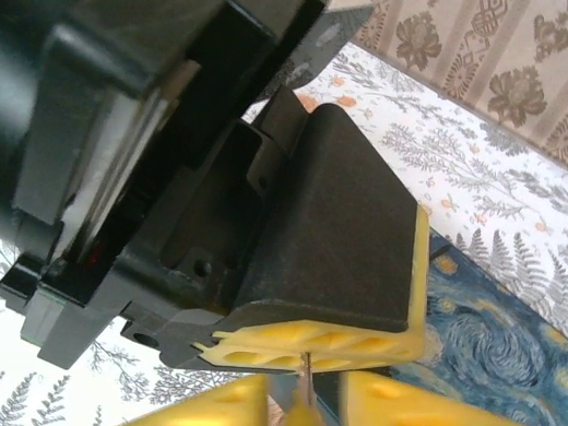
Depth-wise, which is further back, pixel (423,107) or pixel (161,188)? -> pixel (423,107)
From where the camera sits, does pixel (303,115) lie nearer than pixel (355,382)? Answer yes or no. -> No.
From the camera, how far is pixel (150,268) in m? Round it. Just the number. -> 0.07
is the camera less than 0.74 meters away from pixel (427,92)
Answer yes or no. -> Yes.
Tell me the distance between pixel (427,92) and pixel (303,115). [m] Round it. Just the number. -> 0.45
Estimate how far from the lens pixel (311,258) is. [m] Round it. Just the number. -> 0.08
